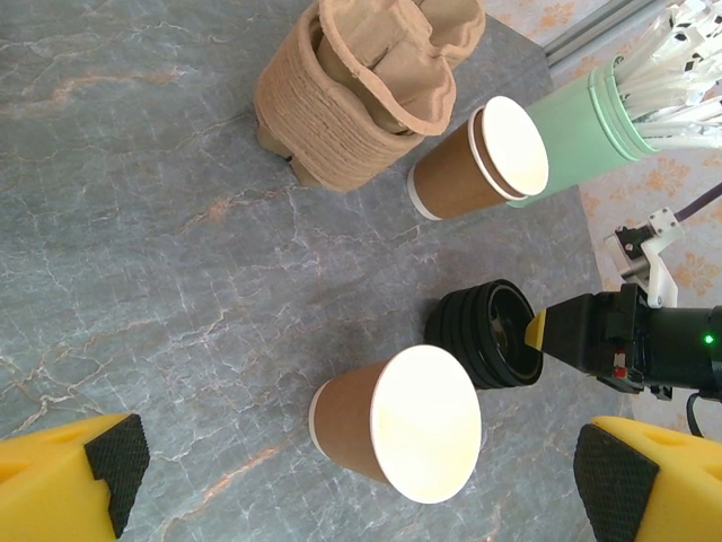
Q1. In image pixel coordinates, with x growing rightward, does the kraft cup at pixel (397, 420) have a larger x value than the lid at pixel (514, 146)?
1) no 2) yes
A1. 1

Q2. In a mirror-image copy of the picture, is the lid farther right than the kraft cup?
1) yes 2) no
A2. 2

